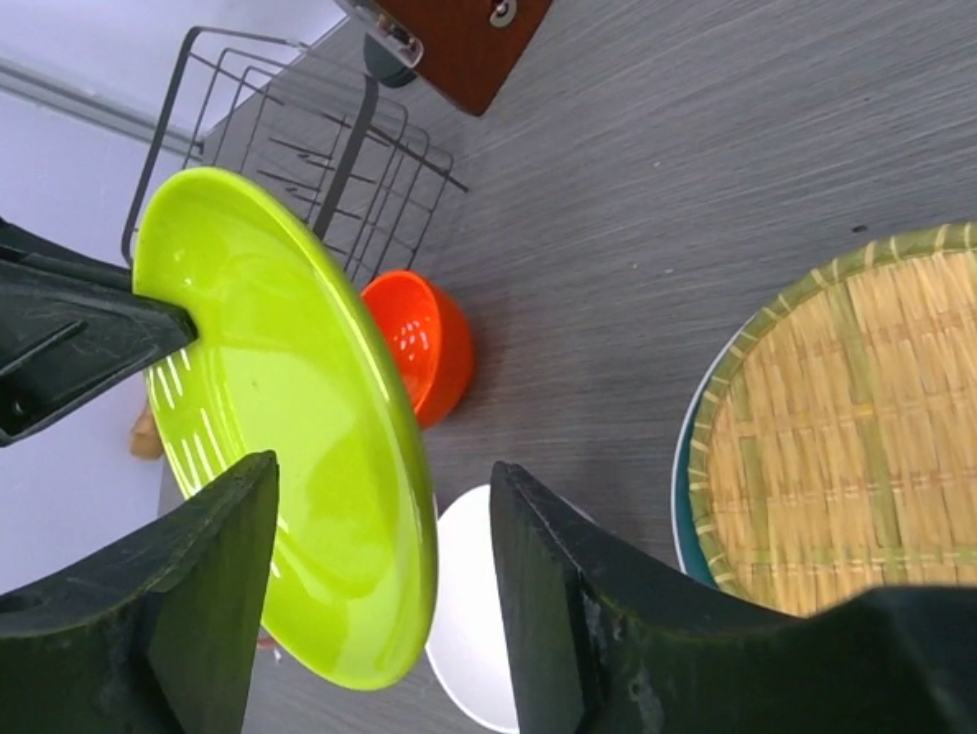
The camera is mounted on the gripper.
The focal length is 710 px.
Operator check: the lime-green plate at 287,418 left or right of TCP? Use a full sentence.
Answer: The side of the gripper that the lime-green plate at 287,418 is on is the left.
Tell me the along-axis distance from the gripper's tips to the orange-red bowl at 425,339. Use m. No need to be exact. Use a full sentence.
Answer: The approach-axis offset between the TCP and the orange-red bowl at 425,339 is 0.24 metres.
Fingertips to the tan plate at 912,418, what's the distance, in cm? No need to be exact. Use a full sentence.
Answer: The tan plate at 912,418 sits 23 centimetres from the gripper's fingertips.
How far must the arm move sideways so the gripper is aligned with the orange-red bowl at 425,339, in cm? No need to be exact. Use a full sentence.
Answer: Seen from the wrist camera, the orange-red bowl at 425,339 is offset from the fingertips by 2 centimetres right.
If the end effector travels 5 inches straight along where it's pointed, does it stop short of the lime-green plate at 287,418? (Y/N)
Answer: N.
